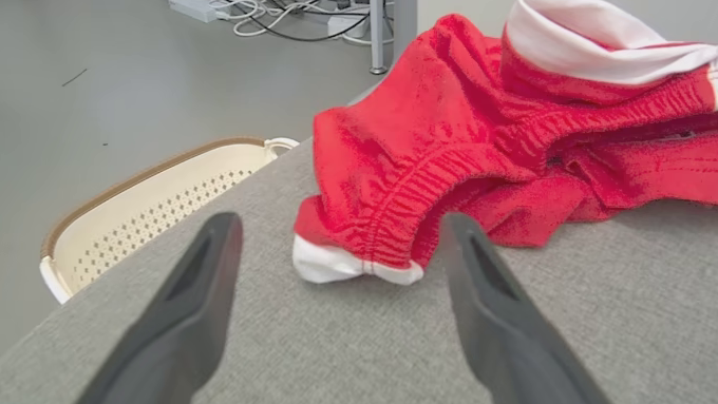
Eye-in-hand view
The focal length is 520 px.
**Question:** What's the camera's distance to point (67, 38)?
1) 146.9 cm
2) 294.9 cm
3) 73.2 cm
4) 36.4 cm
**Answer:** 1

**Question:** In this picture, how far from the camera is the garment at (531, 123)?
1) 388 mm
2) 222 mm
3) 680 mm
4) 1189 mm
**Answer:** 2

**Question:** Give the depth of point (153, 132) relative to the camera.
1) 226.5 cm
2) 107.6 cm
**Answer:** 2

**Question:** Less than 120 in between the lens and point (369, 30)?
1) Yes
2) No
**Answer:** 1

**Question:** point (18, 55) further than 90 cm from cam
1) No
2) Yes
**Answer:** 2

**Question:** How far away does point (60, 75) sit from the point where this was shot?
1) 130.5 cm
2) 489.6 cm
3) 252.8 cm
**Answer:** 1

